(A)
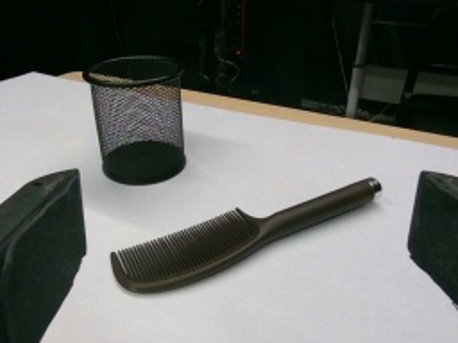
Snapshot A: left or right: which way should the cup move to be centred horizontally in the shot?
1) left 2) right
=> 2
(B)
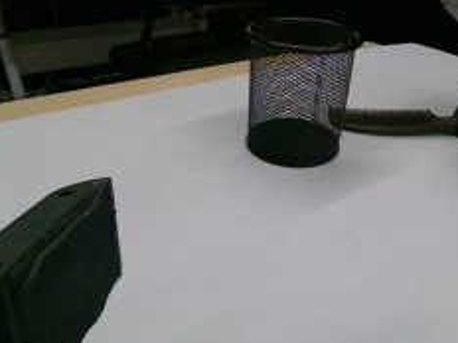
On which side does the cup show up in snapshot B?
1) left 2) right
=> 2
